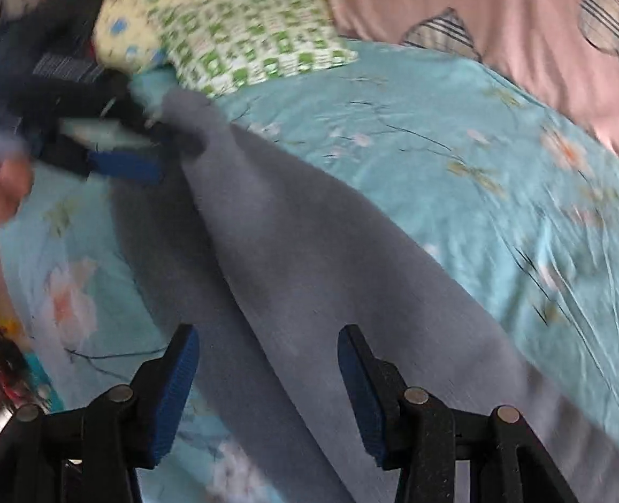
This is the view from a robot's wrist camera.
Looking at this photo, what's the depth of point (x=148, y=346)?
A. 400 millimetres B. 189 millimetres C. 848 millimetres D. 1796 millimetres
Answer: B. 189 millimetres
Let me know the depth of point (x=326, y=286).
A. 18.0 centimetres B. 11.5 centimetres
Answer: A. 18.0 centimetres
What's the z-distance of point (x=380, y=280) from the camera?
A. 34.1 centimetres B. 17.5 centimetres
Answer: B. 17.5 centimetres
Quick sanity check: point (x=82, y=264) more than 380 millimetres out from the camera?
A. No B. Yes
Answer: A. No
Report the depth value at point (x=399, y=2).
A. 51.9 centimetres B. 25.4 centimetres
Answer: A. 51.9 centimetres
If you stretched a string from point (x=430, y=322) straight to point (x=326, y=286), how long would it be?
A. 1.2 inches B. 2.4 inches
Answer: B. 2.4 inches
